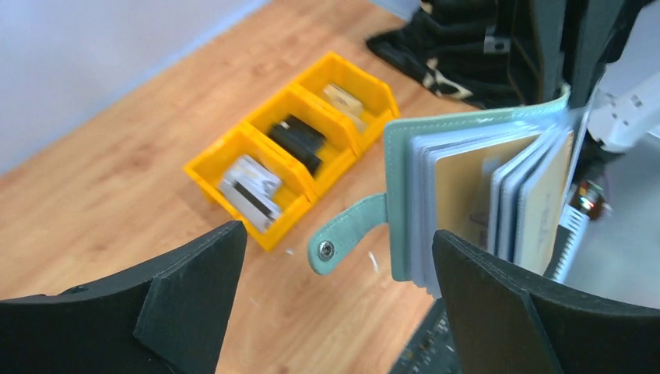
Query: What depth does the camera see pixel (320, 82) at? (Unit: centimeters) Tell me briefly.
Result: Pixel (320, 82) lies at roughly 68.2 cm from the camera.
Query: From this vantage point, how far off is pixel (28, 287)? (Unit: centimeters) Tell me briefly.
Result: The camera is separated from pixel (28, 287) by 49.9 cm.
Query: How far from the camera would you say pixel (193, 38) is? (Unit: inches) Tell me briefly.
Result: From the viewpoint of this photo, pixel (193, 38) is 29.3 in away.
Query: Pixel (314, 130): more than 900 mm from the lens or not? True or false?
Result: False
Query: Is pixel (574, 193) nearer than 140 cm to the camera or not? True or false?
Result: True
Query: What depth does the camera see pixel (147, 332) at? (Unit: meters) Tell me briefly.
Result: The distance between the lens and pixel (147, 332) is 0.080 m.
